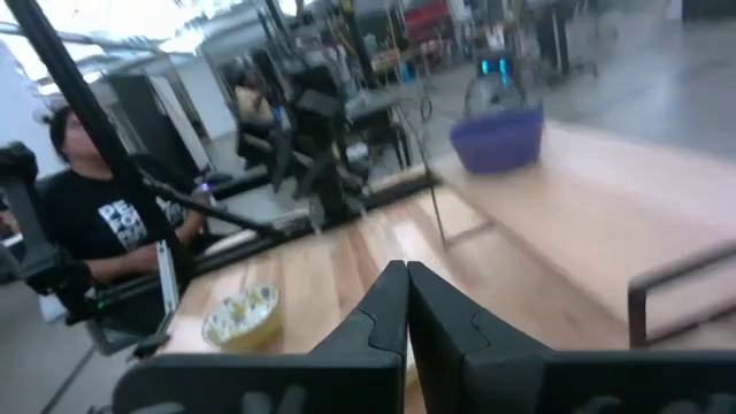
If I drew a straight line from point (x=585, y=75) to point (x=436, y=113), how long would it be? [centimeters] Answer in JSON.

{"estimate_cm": 163}

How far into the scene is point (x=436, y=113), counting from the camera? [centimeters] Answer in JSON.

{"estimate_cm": 403}

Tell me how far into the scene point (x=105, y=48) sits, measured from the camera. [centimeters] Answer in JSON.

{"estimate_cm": 364}

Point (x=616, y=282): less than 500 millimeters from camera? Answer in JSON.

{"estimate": true}

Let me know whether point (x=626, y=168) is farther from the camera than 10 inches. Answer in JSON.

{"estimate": true}

